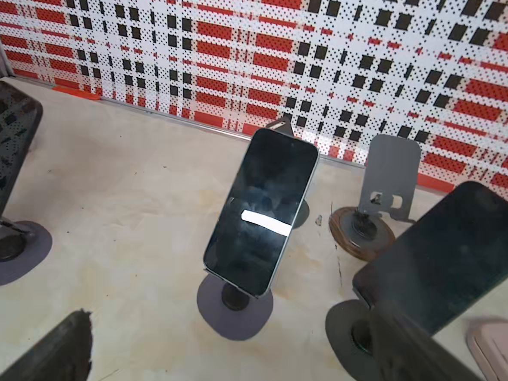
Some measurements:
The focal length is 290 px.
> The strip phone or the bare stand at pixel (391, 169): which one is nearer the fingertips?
strip phone
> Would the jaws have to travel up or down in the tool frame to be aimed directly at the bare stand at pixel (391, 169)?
down
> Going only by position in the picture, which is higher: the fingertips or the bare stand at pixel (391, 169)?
the bare stand at pixel (391, 169)
